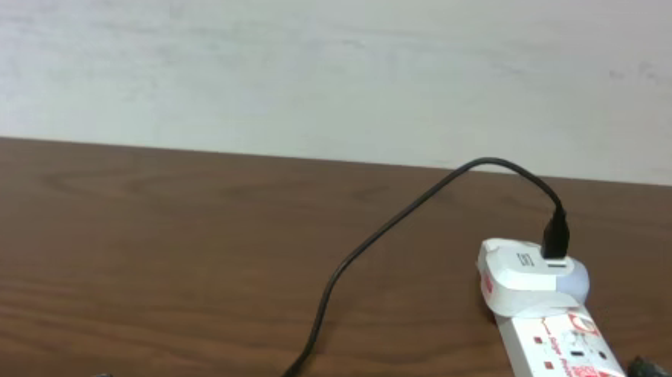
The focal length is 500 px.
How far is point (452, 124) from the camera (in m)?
0.59
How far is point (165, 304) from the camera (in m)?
0.36
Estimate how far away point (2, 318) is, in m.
0.34
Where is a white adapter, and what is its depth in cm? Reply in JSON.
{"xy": [570, 374], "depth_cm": 29.0}
